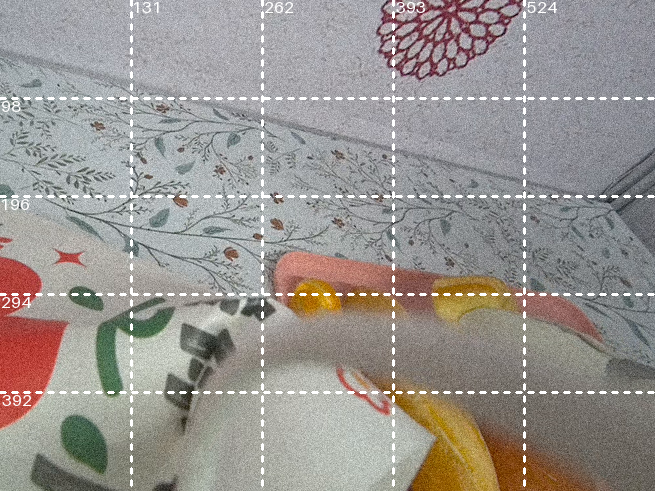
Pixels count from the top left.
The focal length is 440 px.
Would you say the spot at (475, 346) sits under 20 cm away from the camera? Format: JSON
{"result": true}

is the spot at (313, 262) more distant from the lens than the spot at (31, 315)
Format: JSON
{"result": true}

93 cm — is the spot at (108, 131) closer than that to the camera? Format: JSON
{"result": true}

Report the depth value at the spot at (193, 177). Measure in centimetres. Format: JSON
{"result_cm": 46.2}

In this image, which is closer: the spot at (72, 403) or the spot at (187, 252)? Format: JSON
{"result": "spot at (72, 403)"}

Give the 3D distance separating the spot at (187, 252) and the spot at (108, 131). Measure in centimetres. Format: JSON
{"result_cm": 16.9}

